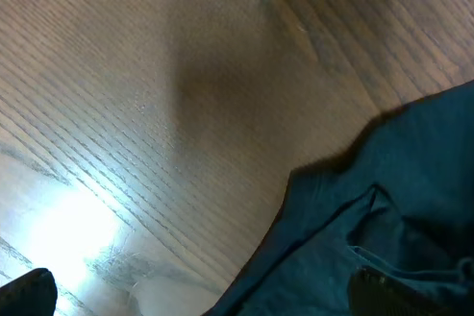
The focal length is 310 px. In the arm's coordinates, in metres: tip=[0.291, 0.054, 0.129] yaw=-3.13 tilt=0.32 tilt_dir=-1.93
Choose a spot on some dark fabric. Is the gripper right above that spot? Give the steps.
Dark fabric: pixel (405, 215)
Where the gripper would land: (179, 188)
Error right in the image ≈ 0.185 m
Error up in the image ≈ -0.024 m
Image right, in the arm's axes = (cos(yaw), sin(yaw)) = (cos(-3.13), sin(-3.13)) = (-1.000, -0.012)
Image up, in the arm's axes = (-sin(yaw), cos(yaw)) = (0.012, -1.000)
Move = error right × image right + error up × image up = 0.185 × (-1.000, -0.012) + (-0.024) × (0.012, -1.000) = (-0.185, 0.022) m
New position = tip + move = (0.291, 0.054) + (-0.185, 0.022) = (0.106, 0.076) m
Distance to move = √((-0.185)² + 0.022²) = 0.186 m
Lined up (within 0.02 m)? 0.186 ≥ 0.02, so no
